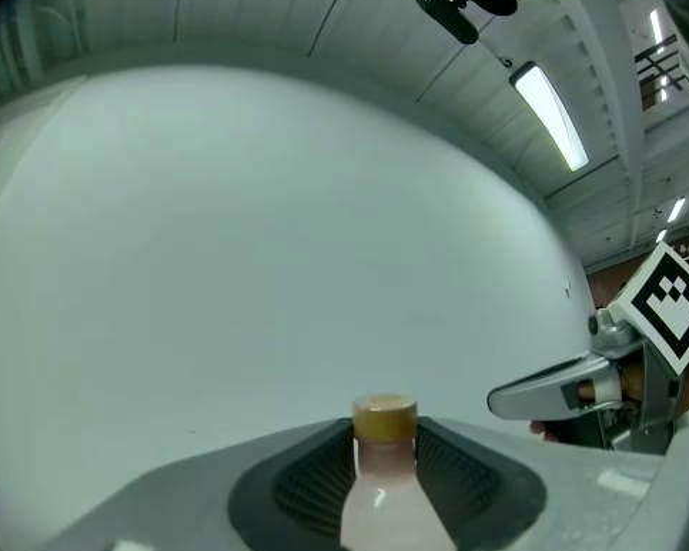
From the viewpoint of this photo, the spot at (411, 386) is 16.2 inches away.
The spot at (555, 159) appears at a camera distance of 49.6 inches.
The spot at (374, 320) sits 17.5 inches from the camera.
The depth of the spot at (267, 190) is 18.5 inches.
